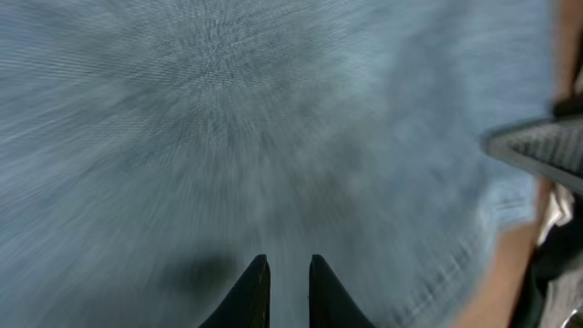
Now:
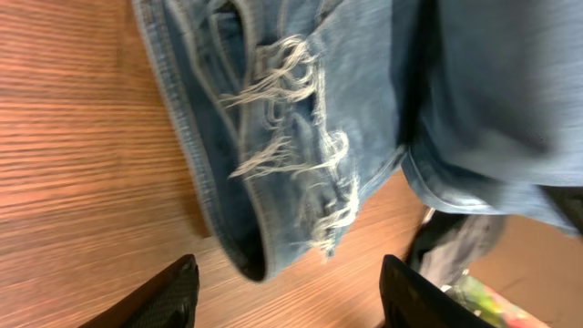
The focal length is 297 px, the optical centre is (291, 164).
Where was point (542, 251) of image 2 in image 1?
out of view
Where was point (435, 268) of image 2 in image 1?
[566, 296]
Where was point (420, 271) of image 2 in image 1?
[545, 303]
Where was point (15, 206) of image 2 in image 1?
out of view
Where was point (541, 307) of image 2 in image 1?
out of view
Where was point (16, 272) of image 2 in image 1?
out of view
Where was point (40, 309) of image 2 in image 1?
out of view
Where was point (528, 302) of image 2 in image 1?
out of view
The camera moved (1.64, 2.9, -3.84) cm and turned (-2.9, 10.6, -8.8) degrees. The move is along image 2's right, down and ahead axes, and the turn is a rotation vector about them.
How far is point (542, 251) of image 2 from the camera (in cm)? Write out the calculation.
Match in image 1: out of view, so can't triangulate
Estimated depth ~ 71.3 cm
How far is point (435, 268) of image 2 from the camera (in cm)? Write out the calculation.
Match in image 1: (566, 296)
Lens distortion: small
Corrected for the turn = (566, 296) rotated by (2.9, -10.6, 8.8) degrees = (456, 294)
Disparity in y = 294 - 268 = 26 px
Pixels from centre = 294 - 164 = 130 px
Depth = (focal length * move down - pixels from centre * move ahead) / disparity = (297 * 2.9 - 130 * (-3.84)) / 26 = (861.3 - (-499.2)) / 26 = 1360.5 / 26 = 52.3 cm
